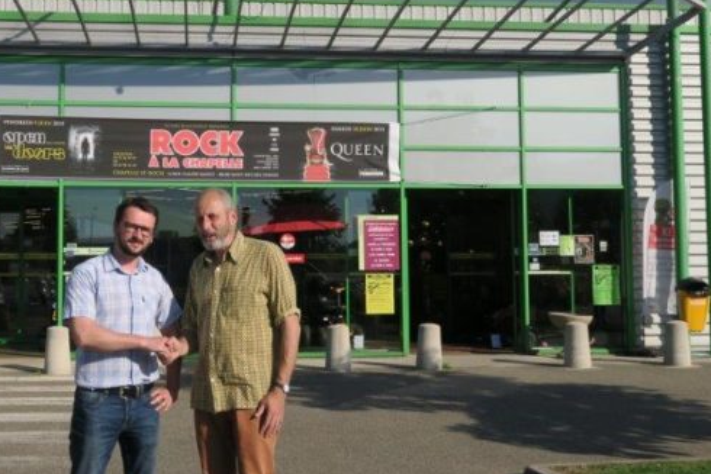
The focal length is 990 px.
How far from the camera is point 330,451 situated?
27.4 ft

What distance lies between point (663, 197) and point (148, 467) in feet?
47.0

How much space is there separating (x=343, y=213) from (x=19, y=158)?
5.33 meters

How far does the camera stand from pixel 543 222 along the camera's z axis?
17351 mm

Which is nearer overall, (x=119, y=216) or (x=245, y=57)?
(x=119, y=216)

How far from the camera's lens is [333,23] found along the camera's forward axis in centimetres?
1606

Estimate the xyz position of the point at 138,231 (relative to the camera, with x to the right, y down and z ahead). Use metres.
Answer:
(-0.98, -0.02, 4.42)

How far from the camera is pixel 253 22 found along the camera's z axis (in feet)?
51.6

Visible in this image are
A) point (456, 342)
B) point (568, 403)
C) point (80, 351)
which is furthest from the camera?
point (456, 342)

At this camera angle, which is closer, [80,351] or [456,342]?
[80,351]

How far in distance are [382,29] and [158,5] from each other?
3690mm

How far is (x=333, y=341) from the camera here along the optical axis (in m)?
14.3

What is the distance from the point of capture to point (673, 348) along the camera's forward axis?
15691mm

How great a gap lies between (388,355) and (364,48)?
5.04 metres

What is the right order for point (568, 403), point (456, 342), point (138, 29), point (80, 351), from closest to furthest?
point (80, 351)
point (568, 403)
point (138, 29)
point (456, 342)

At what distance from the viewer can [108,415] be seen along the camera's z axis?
430 cm

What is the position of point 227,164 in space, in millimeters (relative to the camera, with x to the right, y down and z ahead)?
(-2079, -1174, 15973)

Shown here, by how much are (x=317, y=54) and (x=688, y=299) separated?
23.3 ft

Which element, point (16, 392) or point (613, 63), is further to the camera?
point (613, 63)

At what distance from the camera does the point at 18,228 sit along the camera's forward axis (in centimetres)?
1612

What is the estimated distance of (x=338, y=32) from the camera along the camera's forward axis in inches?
638

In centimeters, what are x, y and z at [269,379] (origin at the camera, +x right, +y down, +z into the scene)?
(-39, 63, 444)

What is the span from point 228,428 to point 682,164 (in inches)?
568
